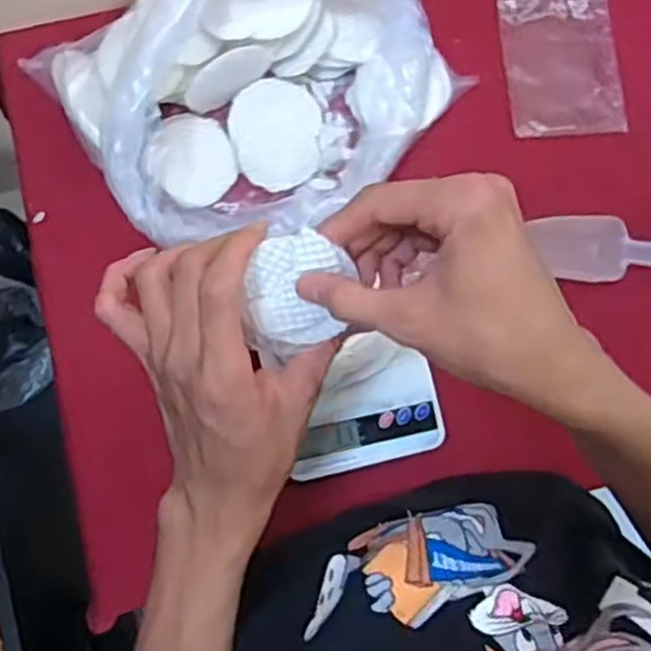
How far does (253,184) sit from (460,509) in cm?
32.4

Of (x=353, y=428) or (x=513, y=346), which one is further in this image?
(x=353, y=428)

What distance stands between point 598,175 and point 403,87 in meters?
0.188

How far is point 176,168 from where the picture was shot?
2.042 ft

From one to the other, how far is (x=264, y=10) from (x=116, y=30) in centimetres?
12.0

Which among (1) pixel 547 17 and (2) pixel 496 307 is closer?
(2) pixel 496 307

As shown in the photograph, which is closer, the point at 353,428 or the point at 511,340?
the point at 511,340

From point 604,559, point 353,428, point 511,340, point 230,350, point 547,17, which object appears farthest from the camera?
point 547,17

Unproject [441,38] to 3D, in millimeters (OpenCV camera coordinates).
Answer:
(106, -260, 689)

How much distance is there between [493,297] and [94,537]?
1.379 feet

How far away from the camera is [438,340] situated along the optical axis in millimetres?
332

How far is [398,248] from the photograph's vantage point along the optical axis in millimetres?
401

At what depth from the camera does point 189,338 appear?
1.217ft

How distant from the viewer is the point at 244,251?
14.20 inches

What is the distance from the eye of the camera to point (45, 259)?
62.9 cm

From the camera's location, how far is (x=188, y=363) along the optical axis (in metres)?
0.371

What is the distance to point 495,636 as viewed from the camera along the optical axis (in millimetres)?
367

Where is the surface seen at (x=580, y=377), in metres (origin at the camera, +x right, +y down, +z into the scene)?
(0.107, 0.022, 0.324)

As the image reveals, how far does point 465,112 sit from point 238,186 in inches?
8.36

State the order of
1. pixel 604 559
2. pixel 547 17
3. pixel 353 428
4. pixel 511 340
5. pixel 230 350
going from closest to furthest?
pixel 511 340
pixel 230 350
pixel 604 559
pixel 353 428
pixel 547 17

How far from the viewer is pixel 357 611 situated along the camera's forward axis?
1.300 feet

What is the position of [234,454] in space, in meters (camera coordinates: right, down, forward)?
(-0.046, 0.065, 0.388)

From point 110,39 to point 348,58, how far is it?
7.79 inches
